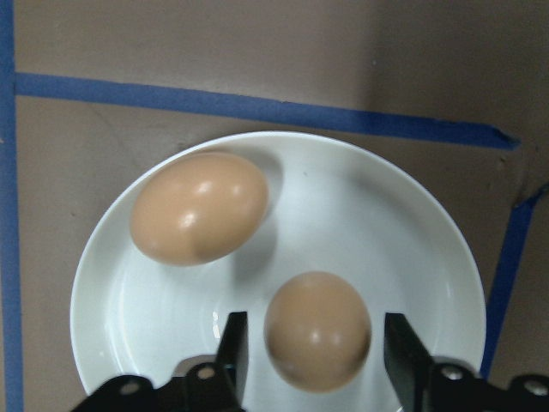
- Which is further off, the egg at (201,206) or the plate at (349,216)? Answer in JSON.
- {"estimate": "plate"}
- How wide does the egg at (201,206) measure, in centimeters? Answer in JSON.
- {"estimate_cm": 5.3}
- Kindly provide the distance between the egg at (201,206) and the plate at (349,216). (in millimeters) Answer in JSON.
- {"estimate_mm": 68}
